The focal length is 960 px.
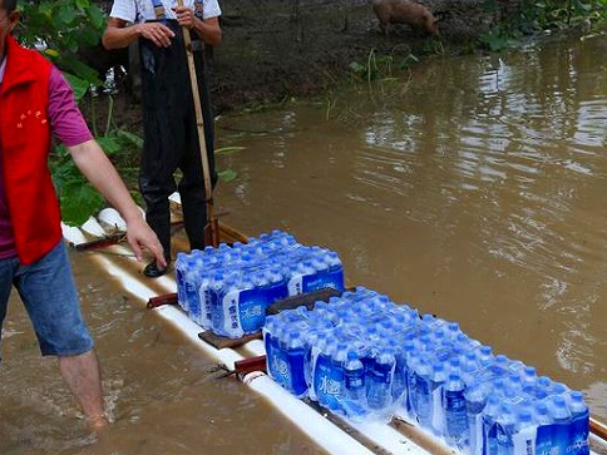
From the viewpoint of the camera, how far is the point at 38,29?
738cm

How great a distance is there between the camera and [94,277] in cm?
595

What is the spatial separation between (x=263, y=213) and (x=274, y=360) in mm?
2663

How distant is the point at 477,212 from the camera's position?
6.54 metres

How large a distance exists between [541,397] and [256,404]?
1.34 meters

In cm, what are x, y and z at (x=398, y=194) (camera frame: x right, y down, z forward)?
(70, -24, 707)

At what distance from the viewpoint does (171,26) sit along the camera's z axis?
5332 mm

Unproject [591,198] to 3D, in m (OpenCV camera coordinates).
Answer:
(1.99, -0.20, 6.57)

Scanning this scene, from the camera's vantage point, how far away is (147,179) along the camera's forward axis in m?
5.61

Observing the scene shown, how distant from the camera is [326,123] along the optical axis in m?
9.37

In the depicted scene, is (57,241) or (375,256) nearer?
(57,241)

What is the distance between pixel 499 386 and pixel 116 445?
1600mm

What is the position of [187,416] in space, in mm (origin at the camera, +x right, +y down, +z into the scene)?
(-504, 824, 4239)

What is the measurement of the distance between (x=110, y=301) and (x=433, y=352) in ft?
7.68

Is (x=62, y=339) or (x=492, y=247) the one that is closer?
(x=62, y=339)

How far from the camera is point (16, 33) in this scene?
25.0 feet

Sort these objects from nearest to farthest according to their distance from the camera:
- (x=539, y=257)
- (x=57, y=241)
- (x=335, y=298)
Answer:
(x=57, y=241)
(x=335, y=298)
(x=539, y=257)

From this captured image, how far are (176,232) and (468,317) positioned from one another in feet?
7.81

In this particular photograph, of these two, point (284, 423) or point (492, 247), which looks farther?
point (492, 247)

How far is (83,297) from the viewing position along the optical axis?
5.66 m

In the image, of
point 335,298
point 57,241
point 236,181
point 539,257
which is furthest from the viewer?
point 236,181

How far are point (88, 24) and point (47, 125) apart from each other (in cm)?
440

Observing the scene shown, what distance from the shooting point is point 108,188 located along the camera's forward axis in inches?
139
